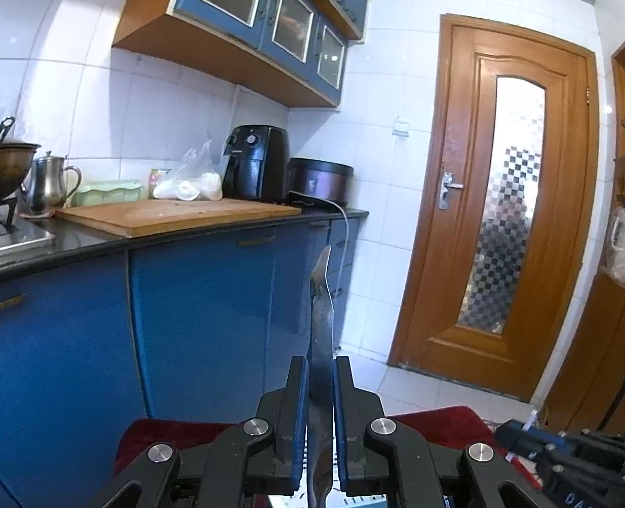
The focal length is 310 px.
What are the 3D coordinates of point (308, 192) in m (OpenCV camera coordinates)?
(-0.020, -0.267, 1.353)

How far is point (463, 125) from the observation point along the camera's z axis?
4.203 ft

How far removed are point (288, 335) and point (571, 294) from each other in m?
1.35

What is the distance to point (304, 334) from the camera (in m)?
1.22

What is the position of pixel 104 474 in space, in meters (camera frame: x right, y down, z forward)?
(-0.435, 0.431, 0.413)

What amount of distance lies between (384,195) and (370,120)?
393 millimetres

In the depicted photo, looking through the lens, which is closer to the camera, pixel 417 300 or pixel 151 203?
pixel 151 203

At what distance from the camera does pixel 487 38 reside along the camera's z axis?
1130 mm

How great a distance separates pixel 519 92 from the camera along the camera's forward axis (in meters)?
1.13

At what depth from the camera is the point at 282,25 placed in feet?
3.09

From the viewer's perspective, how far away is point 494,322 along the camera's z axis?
1356 mm

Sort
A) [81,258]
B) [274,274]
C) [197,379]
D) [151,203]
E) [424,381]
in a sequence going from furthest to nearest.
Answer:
[424,381]
[274,274]
[151,203]
[197,379]
[81,258]

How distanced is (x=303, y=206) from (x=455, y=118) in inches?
33.65

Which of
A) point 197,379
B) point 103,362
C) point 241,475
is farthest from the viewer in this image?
point 197,379

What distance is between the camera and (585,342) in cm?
94.3

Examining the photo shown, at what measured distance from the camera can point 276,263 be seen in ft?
3.00

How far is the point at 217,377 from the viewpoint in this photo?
748 mm

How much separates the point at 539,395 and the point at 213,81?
7.127ft

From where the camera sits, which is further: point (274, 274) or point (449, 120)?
point (449, 120)

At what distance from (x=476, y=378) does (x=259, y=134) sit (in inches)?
61.04

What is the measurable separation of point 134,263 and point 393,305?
132.9cm

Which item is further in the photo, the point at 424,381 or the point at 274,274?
the point at 424,381

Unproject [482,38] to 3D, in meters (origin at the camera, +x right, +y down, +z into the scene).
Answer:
(0.840, -1.127, 1.142)
